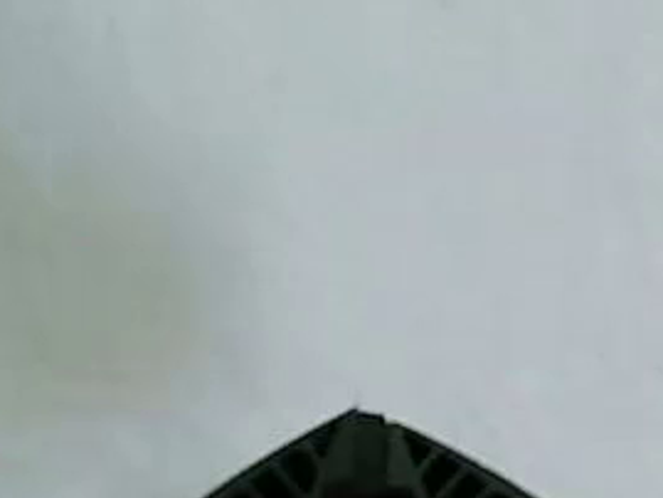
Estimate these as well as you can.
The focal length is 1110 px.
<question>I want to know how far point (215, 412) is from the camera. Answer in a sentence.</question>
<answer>It's 6.7 in away.</answer>
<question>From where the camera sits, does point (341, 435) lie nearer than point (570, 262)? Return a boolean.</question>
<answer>true</answer>
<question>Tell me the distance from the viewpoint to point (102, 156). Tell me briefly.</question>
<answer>About 6.7 in from the camera.</answer>
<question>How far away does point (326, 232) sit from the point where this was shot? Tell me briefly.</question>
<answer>Roughly 6.5 in from the viewpoint.</answer>
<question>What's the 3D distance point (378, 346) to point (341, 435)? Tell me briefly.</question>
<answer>Roughly 1.7 in.</answer>
